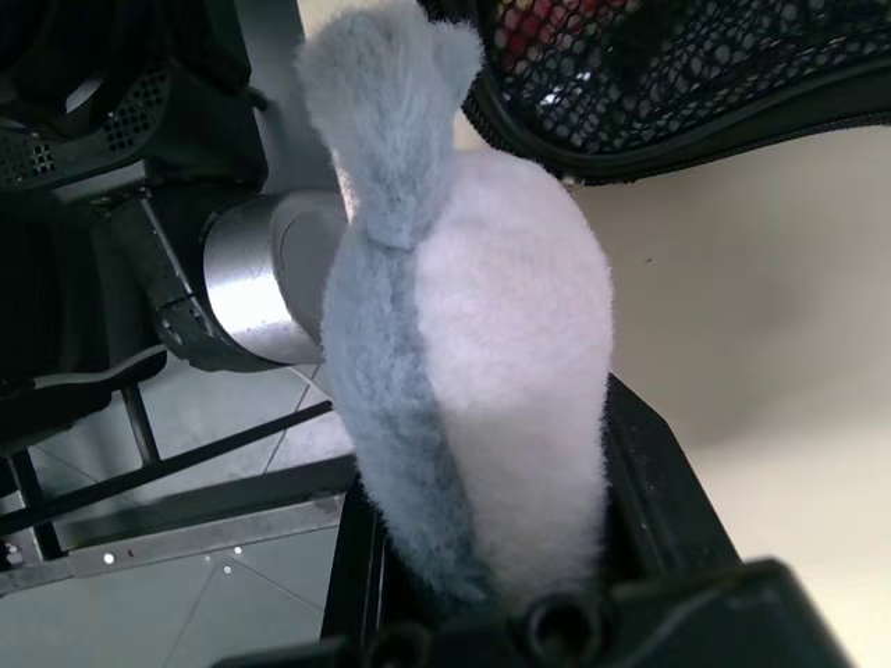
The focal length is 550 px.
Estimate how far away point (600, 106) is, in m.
0.139
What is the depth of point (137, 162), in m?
0.232
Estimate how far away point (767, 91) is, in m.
0.126
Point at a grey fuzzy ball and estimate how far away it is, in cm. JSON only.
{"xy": [460, 350], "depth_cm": 5.7}
